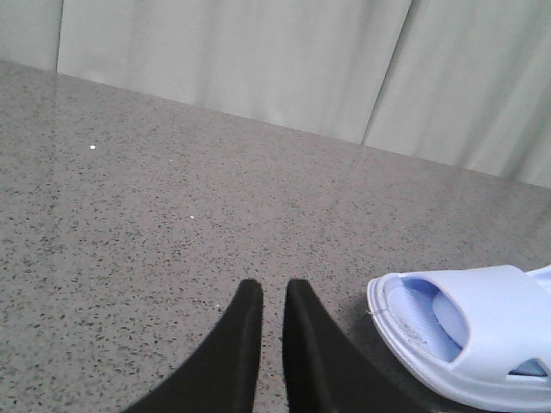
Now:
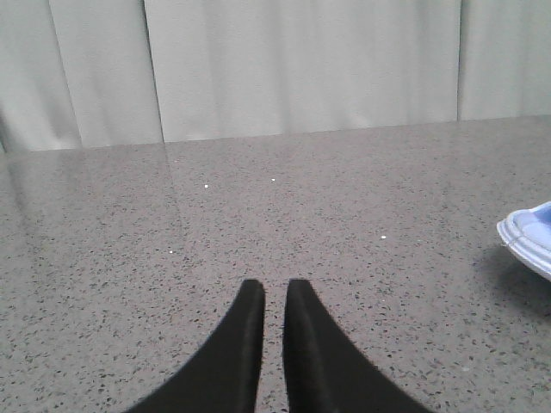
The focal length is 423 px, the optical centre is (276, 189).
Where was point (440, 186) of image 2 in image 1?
[329, 214]
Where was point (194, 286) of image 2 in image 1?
[45, 279]
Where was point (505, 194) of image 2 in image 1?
[382, 239]
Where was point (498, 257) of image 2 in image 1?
[360, 308]
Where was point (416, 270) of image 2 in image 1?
hidden
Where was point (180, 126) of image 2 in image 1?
[80, 61]
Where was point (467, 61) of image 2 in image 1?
[386, 92]
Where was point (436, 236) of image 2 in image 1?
[313, 271]
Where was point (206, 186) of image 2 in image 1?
[92, 147]
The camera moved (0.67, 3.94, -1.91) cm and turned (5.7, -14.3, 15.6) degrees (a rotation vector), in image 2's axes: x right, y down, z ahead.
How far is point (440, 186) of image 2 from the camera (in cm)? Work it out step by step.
In image 1: (329, 214)
Lens distortion: small
Corrected for the turn = (329, 214) rotated by (-5.7, 14.3, -15.6) degrees = (453, 228)
Disparity in y = 228 - 186 = 42 px
Pixels from centre = 228 - 189 = 39 px
Depth = (focal length · move down - pixels from centre · move ahead) / disparity = (423 · 3.94 - 39 · (-1.91)) / 42 = (1666.62 - (-74.49)) / 42 = 1741.11 / 42 = 41.5 cm
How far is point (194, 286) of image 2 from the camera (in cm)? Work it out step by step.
In image 1: (45, 279)
Lens distortion: small
Corrected for the turn = (45, 279) rotated by (-5.7, 14.3, -15.6) degrees = (197, 356)
Disparity in y = 356 - 286 = 70 px
Pixels from centre = 356 - 189 = 167 px
Depth = (focal length · move down - pixels from centre · move ahead) / disparity = (423 · 3.94 - 167 · (-1.91)) / 70 = (1666.62 - (-318.97)) / 70 = 1985.59 / 70 = 28.4 cm
